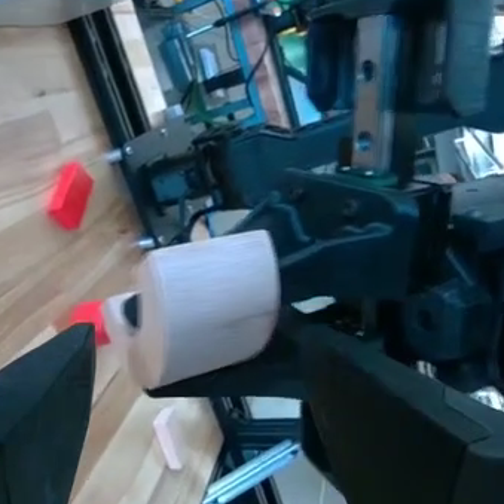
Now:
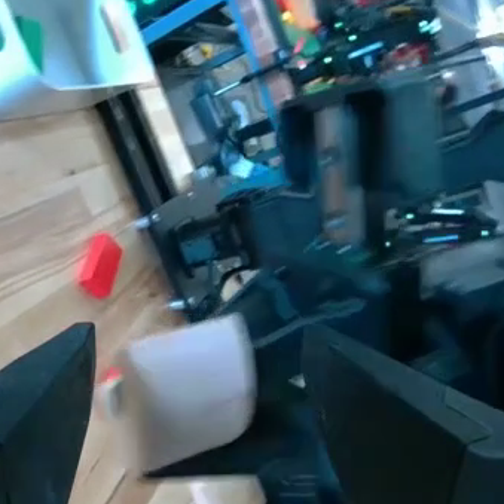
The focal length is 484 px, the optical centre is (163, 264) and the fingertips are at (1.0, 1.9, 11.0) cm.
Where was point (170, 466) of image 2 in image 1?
[178, 382]
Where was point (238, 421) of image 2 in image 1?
[260, 338]
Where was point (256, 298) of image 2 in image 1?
[270, 220]
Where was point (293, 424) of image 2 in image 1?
[300, 346]
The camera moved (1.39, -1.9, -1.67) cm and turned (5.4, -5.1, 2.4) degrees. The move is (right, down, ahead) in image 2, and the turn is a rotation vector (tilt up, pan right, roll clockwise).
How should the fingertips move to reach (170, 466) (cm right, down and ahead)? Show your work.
In image 1: (178, 382)
Lens distortion: small
With the camera's turn undone = (178, 382) rotated by (-5.4, 5.1, -2.4) degrees = (229, 431)
Parallax in x = 229 - 170 = 59 px
Pixels from centre = 229 - 163 = 66 px
Depth = (focal length · move right - pixels from centre · move ahead) / parallax = (484 · 1.39 - 66 · (-1.67)) / 59 = (672.76 - (-110.22)) / 59 = 782.98 / 59 = 13.3 cm
Right of the camera = (x - centre x) · depth / focal length = (170 - 163) · 13.3 / 484 = 0.2 cm
Down from the camera = (y - centre y) · depth / focal length = (466 - 264) · 13.3 / 484 = 5.6 cm
From the fingertips = (right, down, depth) - fingertips = (0.2, 5.6, 13.3) - (1.0, 1.9, 11.0) = (-0.8, 3.7, 2.3) cm
Between the fingers? no
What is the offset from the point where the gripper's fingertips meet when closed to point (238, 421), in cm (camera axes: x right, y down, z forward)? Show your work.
In image 1: (260, 338)
Lens distortion: small
With the camera's turn undone = (260, 338) rotated by (-5.4, 5.1, -2.4) degrees = (312, 383)
Parallax in x = 312 - 238 = 74 px
Pixels from centre = 312 - 163 = 149 px
Depth = (focal length · move right - pixels from centre · move ahead) / parallax = (484 · 1.39 - 149 · (-1.67)) / 74 = (672.76 - (-248.83)) / 74 = 921.59 / 74 = 12.5 cm
Right of the camera = (x - centre x) · depth / focal length = (238 - 163) · 12.5 / 484 = 1.9 cm
Down from the camera = (y - centre y) · depth / focal length = (421 - 264) · 12.5 / 484 = 4.1 cm
From the fingertips = (right, down, depth) - fingertips = (1.9, 4.1, 12.5) - (1.0, 1.9, 11.0) = (0.9, 2.2, 1.5) cm
Between the fingers? no
